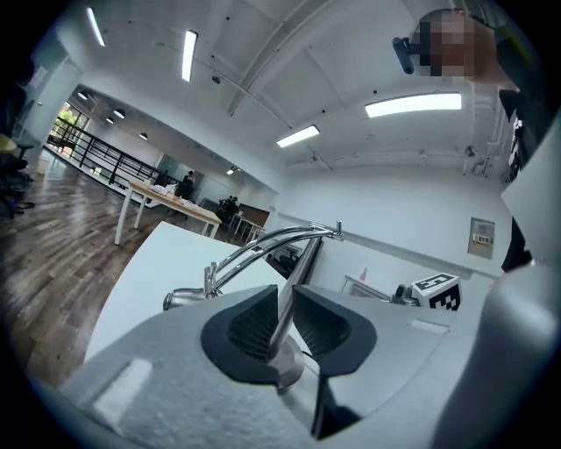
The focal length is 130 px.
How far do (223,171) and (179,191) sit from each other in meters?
2.20

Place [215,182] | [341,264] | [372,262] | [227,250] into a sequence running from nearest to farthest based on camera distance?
[227,250]
[372,262]
[341,264]
[215,182]

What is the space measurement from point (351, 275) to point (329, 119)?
286.1 cm

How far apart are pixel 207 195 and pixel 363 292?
559.7 centimetres

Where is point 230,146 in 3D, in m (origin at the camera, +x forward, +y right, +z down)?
(3.310, -1.430, -2.120)

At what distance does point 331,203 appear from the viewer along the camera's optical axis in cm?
294.2

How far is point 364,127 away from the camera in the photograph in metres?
1.90

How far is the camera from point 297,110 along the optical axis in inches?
90.84

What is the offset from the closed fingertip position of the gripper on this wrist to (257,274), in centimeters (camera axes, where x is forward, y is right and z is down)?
(45.9, -11.8, 19.3)

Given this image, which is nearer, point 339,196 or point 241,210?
point 339,196

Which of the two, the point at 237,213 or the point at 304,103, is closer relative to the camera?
the point at 304,103

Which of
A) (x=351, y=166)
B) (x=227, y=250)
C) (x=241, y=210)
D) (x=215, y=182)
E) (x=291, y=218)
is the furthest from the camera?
(x=241, y=210)

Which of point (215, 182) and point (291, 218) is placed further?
point (215, 182)

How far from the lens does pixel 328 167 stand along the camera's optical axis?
3231mm

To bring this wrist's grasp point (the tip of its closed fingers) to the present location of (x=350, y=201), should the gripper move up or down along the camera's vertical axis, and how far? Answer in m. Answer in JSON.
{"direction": "up", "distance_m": 0.470}

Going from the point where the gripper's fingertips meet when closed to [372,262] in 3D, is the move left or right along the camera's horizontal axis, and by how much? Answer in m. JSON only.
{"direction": "right", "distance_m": 1.538}

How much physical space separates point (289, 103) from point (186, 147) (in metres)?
4.17

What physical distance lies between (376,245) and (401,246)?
0.43m

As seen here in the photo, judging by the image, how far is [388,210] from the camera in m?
1.95

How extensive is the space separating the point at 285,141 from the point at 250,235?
3.19 m

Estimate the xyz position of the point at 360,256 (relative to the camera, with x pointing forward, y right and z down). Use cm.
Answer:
(212.6, 142.3, 64.4)

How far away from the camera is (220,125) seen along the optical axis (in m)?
3.00

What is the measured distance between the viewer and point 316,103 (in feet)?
6.40

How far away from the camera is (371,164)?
2445 mm

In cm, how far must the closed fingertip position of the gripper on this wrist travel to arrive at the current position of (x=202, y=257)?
50.4

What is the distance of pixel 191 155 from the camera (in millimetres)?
4150

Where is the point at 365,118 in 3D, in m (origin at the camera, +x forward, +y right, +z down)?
(1.722, 1.470, -1.781)
